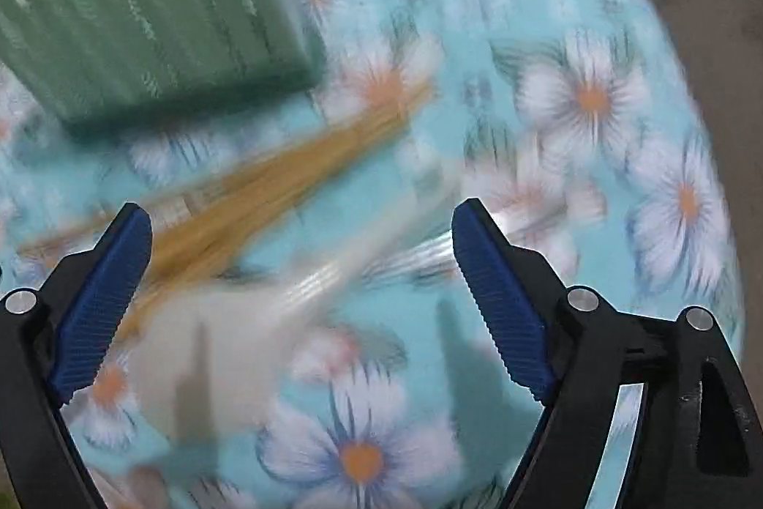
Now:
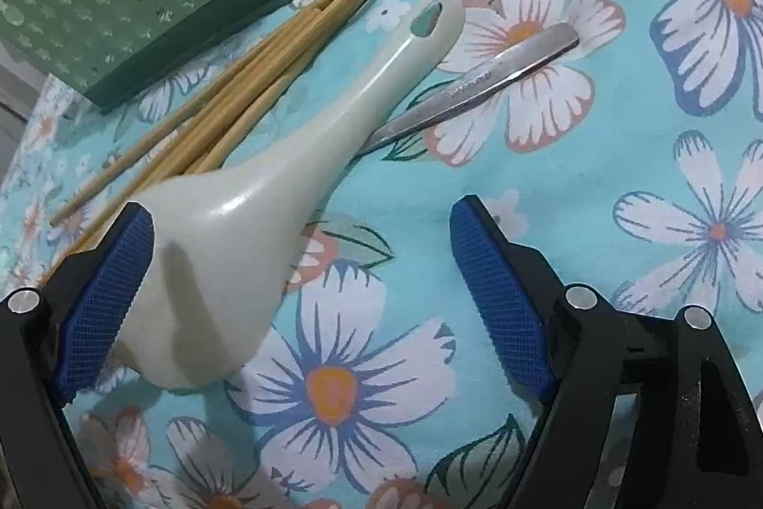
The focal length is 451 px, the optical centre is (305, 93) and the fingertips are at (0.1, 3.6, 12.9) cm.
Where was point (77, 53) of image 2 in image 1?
[68, 84]
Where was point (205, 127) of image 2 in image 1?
[229, 217]
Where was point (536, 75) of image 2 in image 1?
[536, 239]
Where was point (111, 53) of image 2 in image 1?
[107, 96]
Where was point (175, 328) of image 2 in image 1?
[205, 399]
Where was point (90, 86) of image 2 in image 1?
[70, 115]
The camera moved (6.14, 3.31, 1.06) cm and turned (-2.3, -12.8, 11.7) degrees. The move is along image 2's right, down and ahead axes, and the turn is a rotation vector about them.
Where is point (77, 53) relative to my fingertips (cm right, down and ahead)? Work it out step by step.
Match in image 1: (68, 84)
Lens distortion: large, but it mostly cancels out here
Without the rotation = (68, 84) rotated by (2.3, 12.8, -11.7) degrees = (185, 102)
Shift in x = 185 - 77 = 108 px
Pixels from centre = 185 - 305 = -120 px
Depth = (focal length * move right - pixels from centre * move ahead) / shift = (451 * 6.14 - (-120) * 1.06) / 108 = (2769.14 - (-127.2)) / 108 = 2896.34 / 108 = 26.8 cm
Right of the camera: about -14.9 cm
Down from the camera: about -2.6 cm
From the fingertips = (right, down, depth) - fingertips = (-14.9, -2.6, 26.8) - (0.1, 3.6, 12.9) = (-15.0, -6.2, 13.9) cm
If I closed now, would that point be between the fingertips? no
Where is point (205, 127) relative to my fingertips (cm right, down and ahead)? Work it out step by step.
Match in image 1: (229, 217)
Lens distortion: small
Without the rotation = (229, 217) rotated by (2.3, 12.8, -11.7) degrees = (354, 199)
Shift in x = 354 - 205 = 149 px
Pixels from centre = 354 - 305 = 49 px
Depth = (focal length * move right - pixels from centre * move ahead) / shift = (451 * 6.14 - 49 * 1.06) / 149 = (2769.14 - 51.94) / 149 = 2717.2 / 149 = 18.2 cm
Right of the camera = (x - centre x) * depth / focal length = (205 - 305) * 18.2 / 451 = -4.0 cm
Down from the camera = (y - centre y) * depth / focal length = (127 - 93) * 18.2 / 451 = 1.4 cm
From the fingertips = (right, down, depth) - fingertips = (-4.0, 1.4, 18.2) - (0.1, 3.6, 12.9) = (-4.1, -2.2, 5.3) cm
If I closed now, would that point be between the fingertips? no
